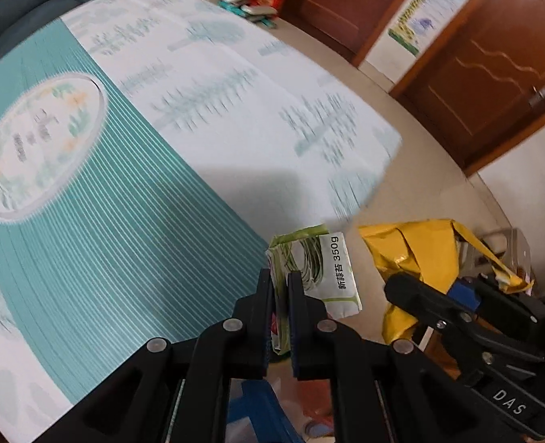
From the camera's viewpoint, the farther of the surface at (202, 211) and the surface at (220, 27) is the surface at (220, 27).
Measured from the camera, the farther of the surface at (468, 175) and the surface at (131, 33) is the surface at (468, 175).
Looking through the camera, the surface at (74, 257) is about 6.2 inches away.
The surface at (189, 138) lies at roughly 8.7 inches from the camera.
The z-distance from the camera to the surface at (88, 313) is 5.9 inches.
